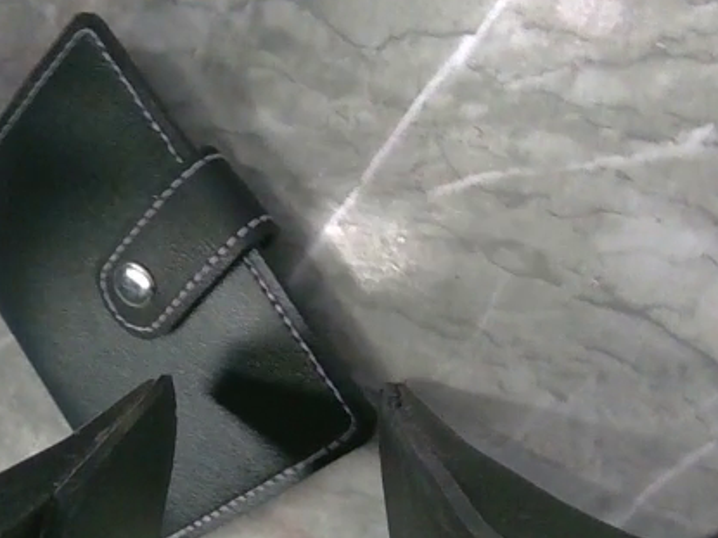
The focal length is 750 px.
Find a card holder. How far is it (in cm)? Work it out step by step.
Pixel: (108, 220)
Endpoints: (23, 88), (278, 489)
Apparent span = √((278 − 23)² + (489 − 88)²) = 475 px
Real span ≈ 10.4 cm
Depth = focal length × real span / apparent span = 750 × 10.4 / 475 = 16.4 cm
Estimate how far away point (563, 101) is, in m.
0.122
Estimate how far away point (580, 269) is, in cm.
12.7
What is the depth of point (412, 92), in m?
0.136
